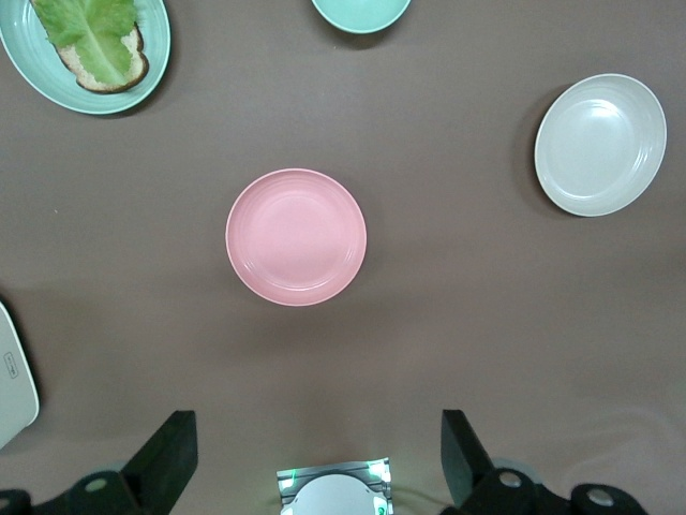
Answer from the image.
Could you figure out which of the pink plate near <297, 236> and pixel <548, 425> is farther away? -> pixel <548, 425>
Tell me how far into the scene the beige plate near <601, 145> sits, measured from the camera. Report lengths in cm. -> 60.3 cm
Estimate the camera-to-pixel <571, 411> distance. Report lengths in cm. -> 72.3 cm
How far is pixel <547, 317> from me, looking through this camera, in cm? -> 67.4 cm
